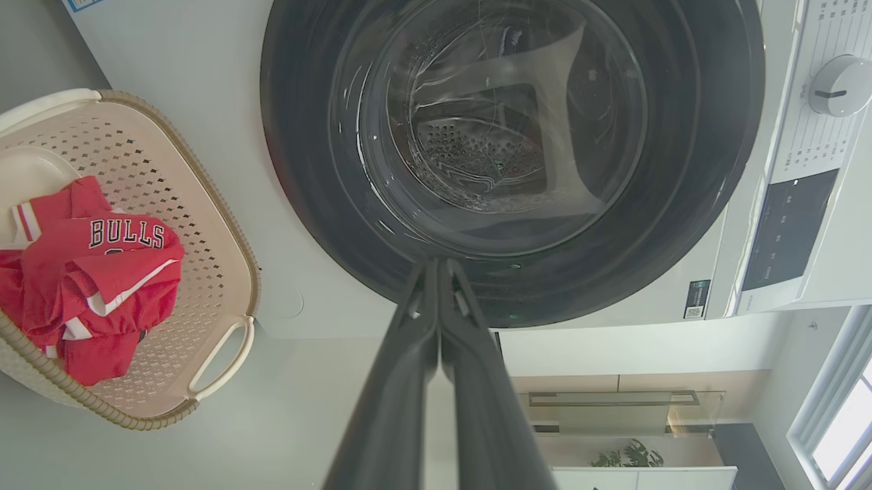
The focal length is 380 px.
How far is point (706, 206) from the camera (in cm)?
31.3
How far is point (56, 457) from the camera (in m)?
0.348
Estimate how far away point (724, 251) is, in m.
0.361
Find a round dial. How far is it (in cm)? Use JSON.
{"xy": [844, 86], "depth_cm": 26.2}
